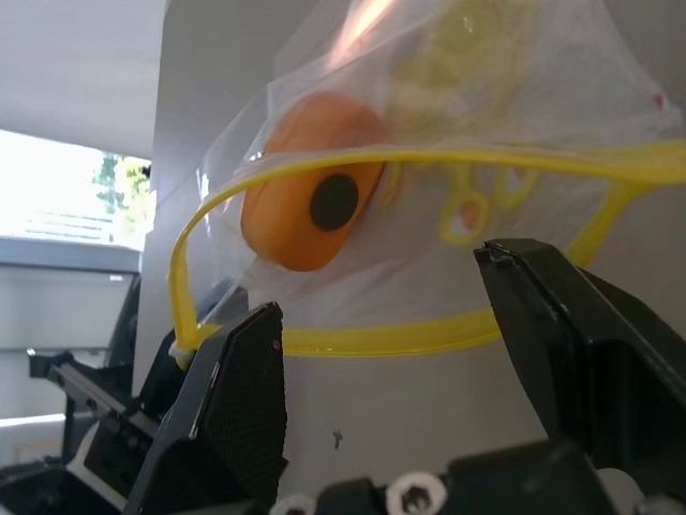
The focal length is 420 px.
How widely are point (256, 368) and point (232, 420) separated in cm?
1.5

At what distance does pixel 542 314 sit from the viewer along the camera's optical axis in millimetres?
67

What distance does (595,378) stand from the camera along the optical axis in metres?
0.061

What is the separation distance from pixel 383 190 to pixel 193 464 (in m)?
0.138

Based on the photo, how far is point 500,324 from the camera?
0.276 ft

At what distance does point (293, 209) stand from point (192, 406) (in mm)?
100

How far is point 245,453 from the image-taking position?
0.071 m

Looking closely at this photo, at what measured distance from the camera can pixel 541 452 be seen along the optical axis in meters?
0.054

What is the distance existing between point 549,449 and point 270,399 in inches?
2.06

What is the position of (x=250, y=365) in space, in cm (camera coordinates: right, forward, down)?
(-1.7, 8.2, 2.1)

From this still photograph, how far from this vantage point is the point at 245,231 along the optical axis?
0.166 m

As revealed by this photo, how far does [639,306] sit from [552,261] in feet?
0.049

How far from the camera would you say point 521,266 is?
0.248 feet

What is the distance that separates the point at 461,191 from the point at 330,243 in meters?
0.056

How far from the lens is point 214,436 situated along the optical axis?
0.214ft

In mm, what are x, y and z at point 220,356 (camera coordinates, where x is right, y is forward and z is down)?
(-21, 76, 18)

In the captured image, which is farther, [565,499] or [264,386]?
[264,386]

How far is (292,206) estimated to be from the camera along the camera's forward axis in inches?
6.21

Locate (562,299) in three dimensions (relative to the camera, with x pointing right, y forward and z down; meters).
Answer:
(0.035, 0.066, 0.007)
